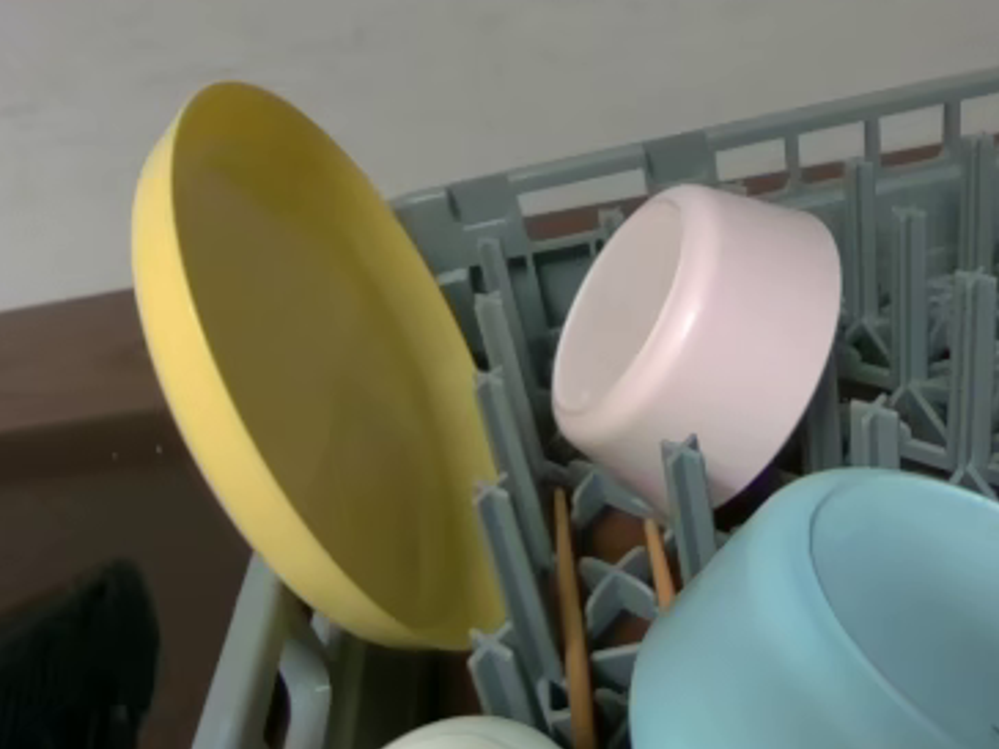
1. Distance from the jaw tips to the plate located at <306, 379> along the approach axis? (in inches)
6.4
2. What is the forward (approach-axis) distance from the jaw tips to the bowl located at <703, 336>? (in inches)
6.6
3. Are you pointing at the plate located at <306, 379> closely enough that the miss is under 2 inches? (yes/no)
no
4. Lateral shift needed to align the end effector with the bowl located at <703, 336>? (in inches) Use signs: + is right.
+1.4
